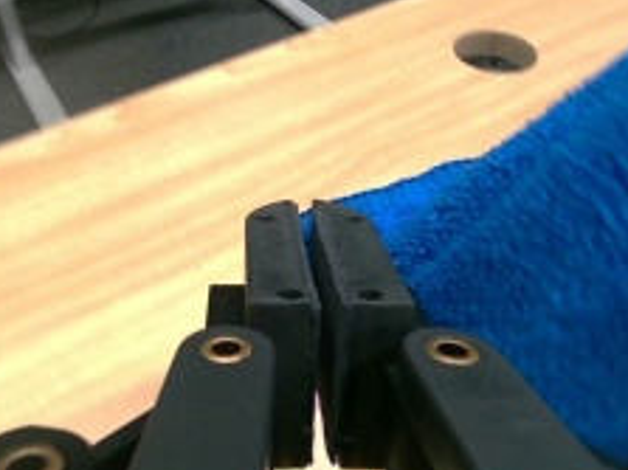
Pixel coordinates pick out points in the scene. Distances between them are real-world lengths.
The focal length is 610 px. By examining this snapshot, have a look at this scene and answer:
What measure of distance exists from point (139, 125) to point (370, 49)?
15.2 cm

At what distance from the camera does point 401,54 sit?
0.380 m

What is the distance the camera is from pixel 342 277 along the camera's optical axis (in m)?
0.086

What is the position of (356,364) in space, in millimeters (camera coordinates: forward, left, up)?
(81, -5, -17)

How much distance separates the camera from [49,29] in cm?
158.2

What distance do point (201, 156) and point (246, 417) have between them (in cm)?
25.9

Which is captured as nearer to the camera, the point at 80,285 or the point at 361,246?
the point at 361,246

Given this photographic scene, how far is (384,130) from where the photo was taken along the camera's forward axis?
32.8 cm

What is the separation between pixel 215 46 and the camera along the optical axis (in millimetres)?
1557

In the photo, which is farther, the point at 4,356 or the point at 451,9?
the point at 451,9

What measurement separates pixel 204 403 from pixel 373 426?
30 millimetres

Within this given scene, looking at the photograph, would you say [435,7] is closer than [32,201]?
No

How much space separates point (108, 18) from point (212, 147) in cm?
152.5

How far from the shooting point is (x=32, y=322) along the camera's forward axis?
235 millimetres

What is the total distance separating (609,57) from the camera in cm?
38.6

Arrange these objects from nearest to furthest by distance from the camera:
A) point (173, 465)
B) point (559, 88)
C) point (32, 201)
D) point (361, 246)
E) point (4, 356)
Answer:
point (173, 465)
point (361, 246)
point (4, 356)
point (32, 201)
point (559, 88)

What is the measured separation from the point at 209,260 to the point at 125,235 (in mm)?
42

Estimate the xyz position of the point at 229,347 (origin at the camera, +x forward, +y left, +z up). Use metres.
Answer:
(0.072, 0.010, -0.013)

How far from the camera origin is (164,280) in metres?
0.254

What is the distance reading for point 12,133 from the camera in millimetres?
1277

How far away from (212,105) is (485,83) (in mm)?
157

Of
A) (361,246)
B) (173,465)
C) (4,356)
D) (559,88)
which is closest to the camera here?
(173,465)

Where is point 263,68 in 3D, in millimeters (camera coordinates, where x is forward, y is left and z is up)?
(363, 31, 100)
